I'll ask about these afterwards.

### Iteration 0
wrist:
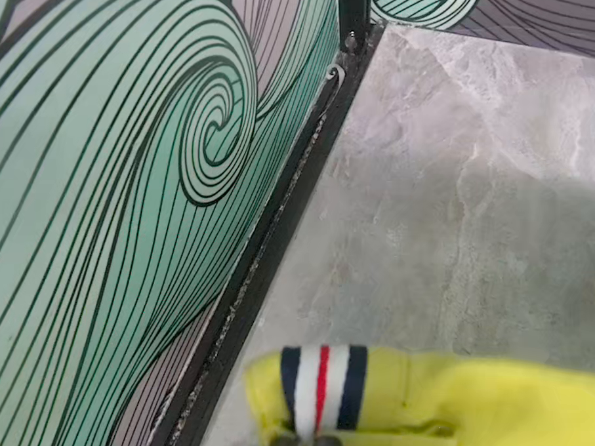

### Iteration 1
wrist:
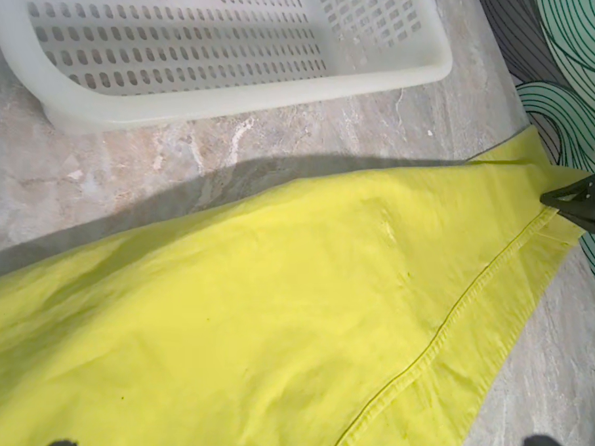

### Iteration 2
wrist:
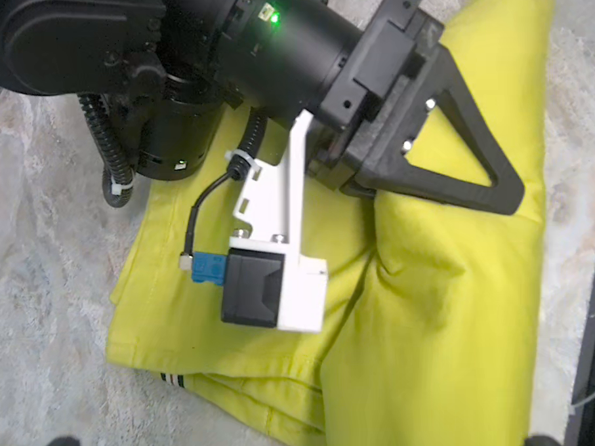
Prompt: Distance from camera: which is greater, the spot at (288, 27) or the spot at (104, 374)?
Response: the spot at (104, 374)

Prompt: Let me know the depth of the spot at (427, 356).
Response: 19.3 cm

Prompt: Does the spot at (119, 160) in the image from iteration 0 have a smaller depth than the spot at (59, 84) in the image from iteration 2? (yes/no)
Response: no

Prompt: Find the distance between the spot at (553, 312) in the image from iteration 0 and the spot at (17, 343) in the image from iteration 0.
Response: 32.5 cm

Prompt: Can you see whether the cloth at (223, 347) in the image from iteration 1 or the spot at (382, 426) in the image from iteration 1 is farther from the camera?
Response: the spot at (382, 426) in the image from iteration 1

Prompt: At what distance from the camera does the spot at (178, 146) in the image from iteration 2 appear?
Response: 24.0 cm

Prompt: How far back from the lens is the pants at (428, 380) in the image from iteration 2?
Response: 19.1 cm

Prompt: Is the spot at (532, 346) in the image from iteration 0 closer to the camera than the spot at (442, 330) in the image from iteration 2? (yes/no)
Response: no

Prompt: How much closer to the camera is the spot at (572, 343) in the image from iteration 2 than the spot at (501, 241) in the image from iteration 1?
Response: 30.9 cm

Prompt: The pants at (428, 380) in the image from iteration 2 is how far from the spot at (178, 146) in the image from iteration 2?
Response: 16.5 cm

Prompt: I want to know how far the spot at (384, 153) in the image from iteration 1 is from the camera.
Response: 46.1 cm

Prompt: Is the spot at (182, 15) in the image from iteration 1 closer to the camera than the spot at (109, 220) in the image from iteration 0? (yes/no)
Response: no

